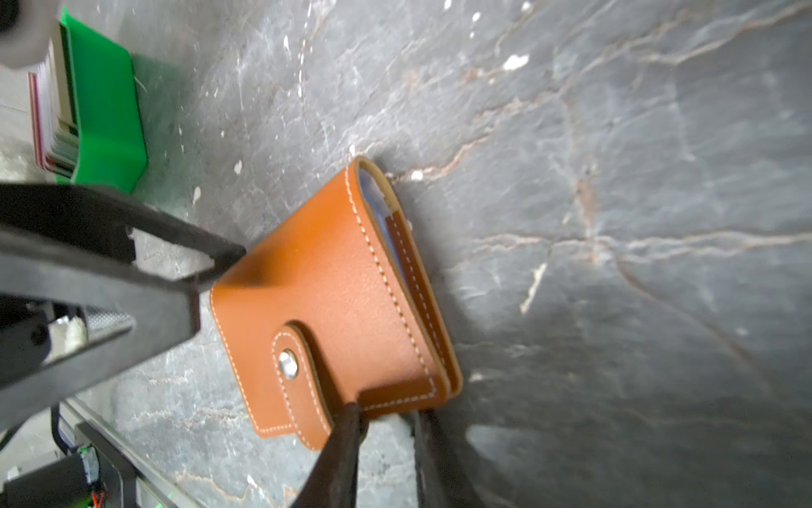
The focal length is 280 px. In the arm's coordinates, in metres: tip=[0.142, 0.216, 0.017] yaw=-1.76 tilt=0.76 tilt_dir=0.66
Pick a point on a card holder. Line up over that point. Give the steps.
Card holder: pixel (325, 309)
Going straight down, the gripper lands at: (385, 417)
Offset right in the image ≈ -0.016 m
Offset up in the image ≈ 0.034 m
Image right, in the arm's axes = (cos(yaw), sin(yaw)) = (cos(-1.76), sin(-1.76)) = (-0.188, -0.982)
Image up, in the arm's axes = (-sin(yaw), cos(yaw)) = (0.982, -0.188)
Move = offset right × image right + offset up × image up = -0.016 × (-0.188, -0.982) + 0.034 × (0.982, -0.188) = (0.036, 0.009) m
Target = tip + move = (0.142, 0.216) + (0.036, 0.009) = (0.178, 0.225) m
Distance to move = √(0.036² + 0.009²) = 0.037 m
Already lined up (within 0.02 m)? 0.037 ≥ 0.02, so no
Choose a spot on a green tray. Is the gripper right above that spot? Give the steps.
Green tray: pixel (111, 164)
Going straight down, the gripper lands at: (385, 417)
Offset right in the image ≈ -0.246 m
Offset up in the image ≈ 0.117 m
Image right, in the arm's axes = (cos(yaw), sin(yaw)) = (cos(-1.76), sin(-1.76)) = (-0.188, -0.982)
Image up, in the arm's axes = (-sin(yaw), cos(yaw)) = (0.982, -0.188)
Move = offset right × image right + offset up × image up = -0.246 × (-0.188, -0.982) + 0.117 × (0.982, -0.188) = (0.161, 0.220) m
Target = tip + move = (0.142, 0.216) + (0.161, 0.220) = (0.303, 0.436) m
Distance to move = √(0.161² + 0.220²) = 0.273 m
Lined up (within 0.02 m)? 0.273 ≥ 0.02, so no
